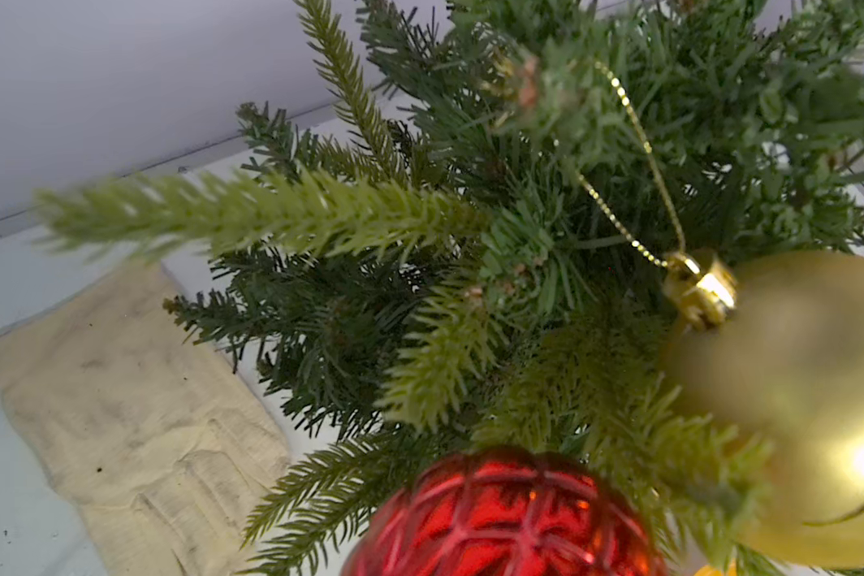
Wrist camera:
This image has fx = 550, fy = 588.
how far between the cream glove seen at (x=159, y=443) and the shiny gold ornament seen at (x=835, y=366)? 44.5 centimeters
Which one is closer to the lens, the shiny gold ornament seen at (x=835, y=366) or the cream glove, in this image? the shiny gold ornament
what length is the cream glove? 24.0 centimeters
